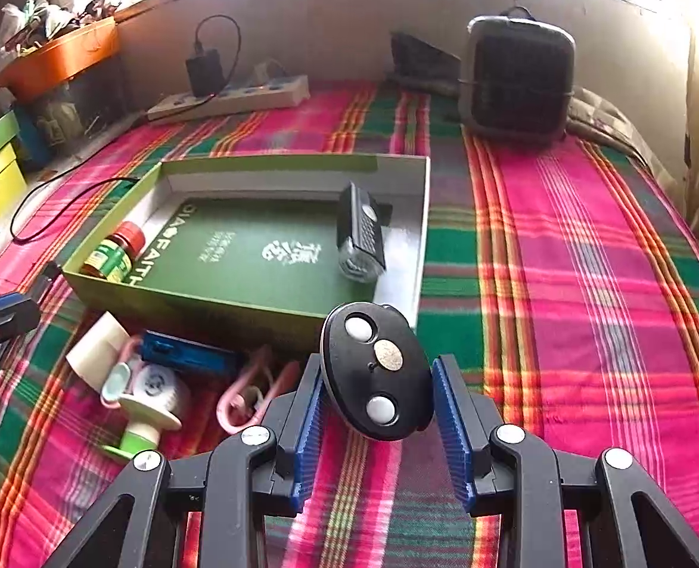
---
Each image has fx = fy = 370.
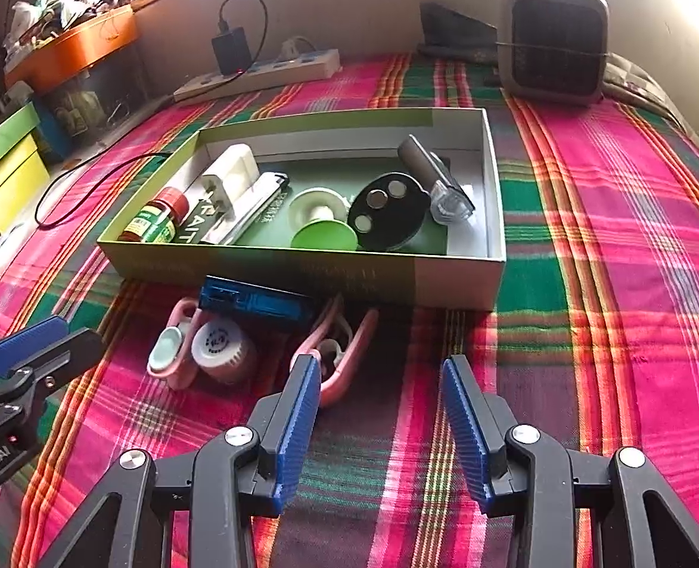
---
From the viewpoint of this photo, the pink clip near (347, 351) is fourteen centimetres away.
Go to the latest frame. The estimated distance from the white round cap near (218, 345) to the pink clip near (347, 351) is six centimetres.
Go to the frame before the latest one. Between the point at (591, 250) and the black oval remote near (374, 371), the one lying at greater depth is the point at (591, 250).
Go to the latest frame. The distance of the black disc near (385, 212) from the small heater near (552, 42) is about twenty-seven centimetres.
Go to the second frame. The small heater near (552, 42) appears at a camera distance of twenty-five centimetres.
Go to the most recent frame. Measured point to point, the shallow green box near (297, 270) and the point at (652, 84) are fifty-three centimetres apart.
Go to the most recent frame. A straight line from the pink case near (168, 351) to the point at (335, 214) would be eleven centimetres long.
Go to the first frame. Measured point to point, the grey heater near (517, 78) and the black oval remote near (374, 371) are thirty-two centimetres apart.
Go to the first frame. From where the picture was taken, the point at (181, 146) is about forty centimetres away.
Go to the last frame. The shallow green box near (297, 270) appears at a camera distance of seventeen centimetres.
